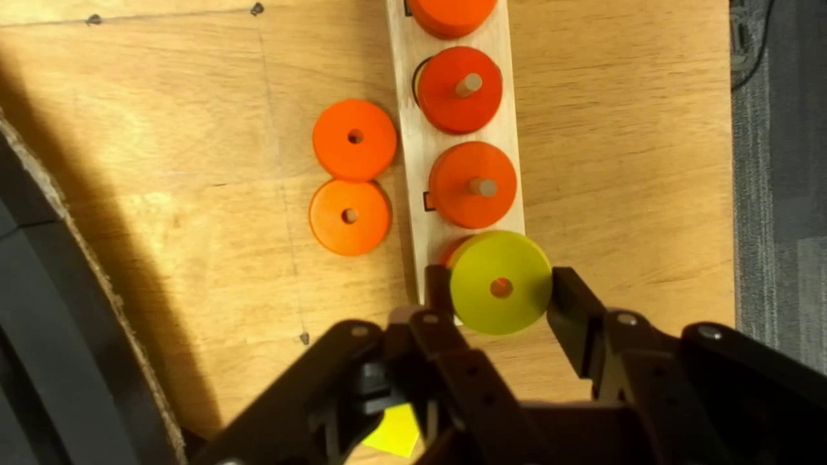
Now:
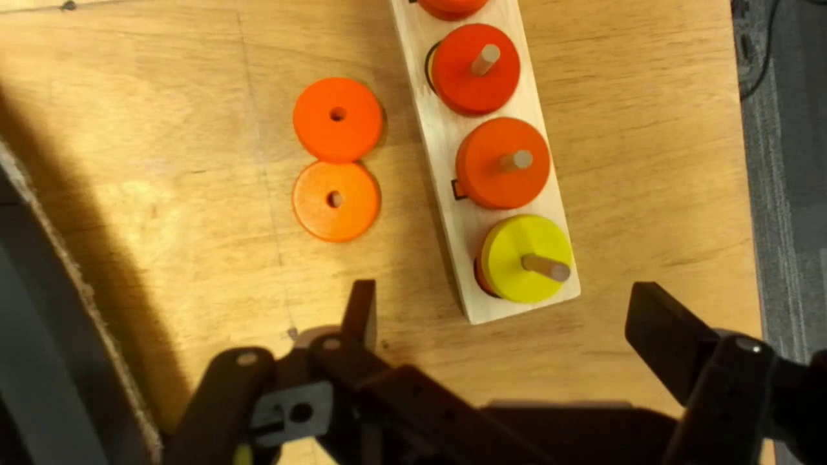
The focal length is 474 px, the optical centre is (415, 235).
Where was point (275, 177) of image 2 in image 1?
[292, 191]
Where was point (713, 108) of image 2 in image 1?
[707, 136]
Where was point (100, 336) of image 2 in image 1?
[130, 344]
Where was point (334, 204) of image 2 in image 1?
[349, 220]
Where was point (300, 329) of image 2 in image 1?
[312, 334]
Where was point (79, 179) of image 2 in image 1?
[104, 189]
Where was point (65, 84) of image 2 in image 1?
[90, 97]
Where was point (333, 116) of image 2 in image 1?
[351, 138]
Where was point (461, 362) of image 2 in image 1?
hidden
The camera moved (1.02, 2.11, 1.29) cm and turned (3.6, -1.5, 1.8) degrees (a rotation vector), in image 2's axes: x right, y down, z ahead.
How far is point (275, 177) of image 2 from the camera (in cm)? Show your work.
Same point in image 1: (292, 191)
Lens distortion: small
With the camera's turn undone = (292, 191) rotated by (-3.6, 1.5, -1.8) degrees = (305, 225)
Parallax in y = 225 - 177 = 48 px
Pixels from centre = 225 - 235 = -10 px
Depth = (focal length · move down - pixels from centre · move ahead) / parallax = (474 · 2.11 - (-10) · 1.29) / 48 = (1000.14 - (-12.9)) / 48 = 1013.04 / 48 = 21.1 cm
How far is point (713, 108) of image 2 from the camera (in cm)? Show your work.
Same point in image 1: (707, 136)
Lens distortion: small
With the camera's turn undone = (707, 136) rotated by (-3.6, 1.5, -1.8) degrees = (718, 156)
Parallax in y = 156 - 108 = 48 px
Pixels from centre = 156 - 235 = -79 px
Depth = (focal length · move down - pixels from centre · move ahead) / parallax = (474 · 2.11 - (-79) · 1.29) / 48 = (1000.14 - (-101.91)) / 48 = 1102.05 / 48 = 23.0 cm
